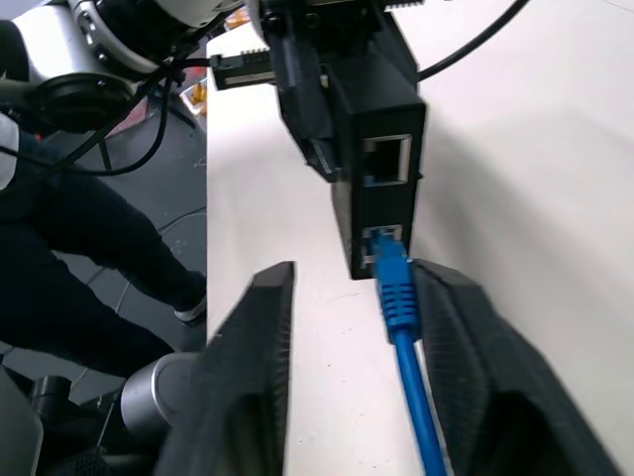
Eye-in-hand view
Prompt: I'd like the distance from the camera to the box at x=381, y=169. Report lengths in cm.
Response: Around 11.4 centimetres

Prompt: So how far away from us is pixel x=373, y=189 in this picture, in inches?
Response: Around 4.6 inches

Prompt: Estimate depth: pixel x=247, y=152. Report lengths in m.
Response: Around 0.375 metres

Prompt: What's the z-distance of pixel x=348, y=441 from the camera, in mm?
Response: Around 185 millimetres

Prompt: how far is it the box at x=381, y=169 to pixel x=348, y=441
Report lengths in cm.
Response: Around 13.7 centimetres

